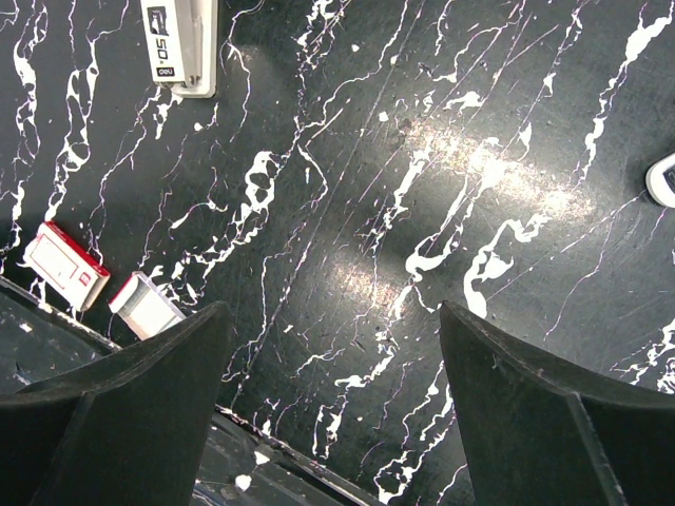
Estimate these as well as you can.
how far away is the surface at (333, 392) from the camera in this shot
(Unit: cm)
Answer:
I'd say 31.3 cm.
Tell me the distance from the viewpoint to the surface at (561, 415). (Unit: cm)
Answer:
Somewhere near 6.8 cm.
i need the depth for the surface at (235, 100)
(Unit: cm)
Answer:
Depth: 29.5 cm.
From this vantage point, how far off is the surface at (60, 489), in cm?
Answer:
Roughly 6.3 cm.
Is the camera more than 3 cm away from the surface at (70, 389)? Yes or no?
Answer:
Yes
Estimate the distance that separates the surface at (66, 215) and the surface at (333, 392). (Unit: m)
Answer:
Estimated: 0.262 m.
